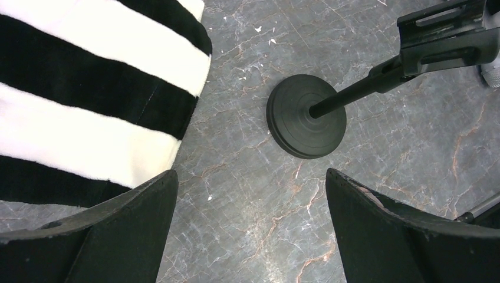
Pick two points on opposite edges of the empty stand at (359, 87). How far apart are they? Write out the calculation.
Physical span ≈ 20.7 cm
Edges: (272, 134), (484, 21)
Span in pixels = √((484 − 272)² + (134 − 21)²) = 240 px
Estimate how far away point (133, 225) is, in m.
0.094
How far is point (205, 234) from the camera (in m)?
0.272
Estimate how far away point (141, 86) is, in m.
0.247
